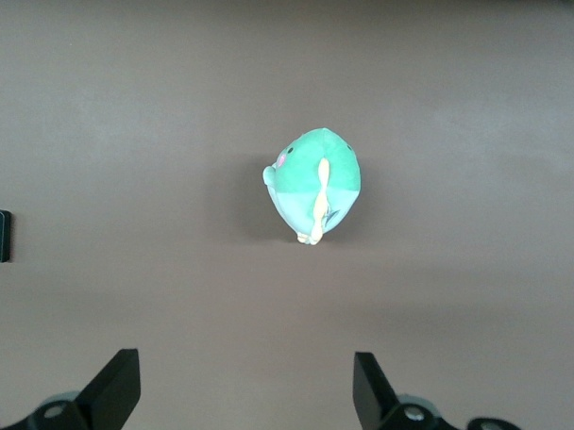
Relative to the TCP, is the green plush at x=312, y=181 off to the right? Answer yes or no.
Yes.
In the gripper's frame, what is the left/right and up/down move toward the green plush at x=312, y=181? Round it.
Right: 6 centimeters, up: 8 centimeters.
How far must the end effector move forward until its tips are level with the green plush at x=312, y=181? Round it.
Approximately 25 centimeters.
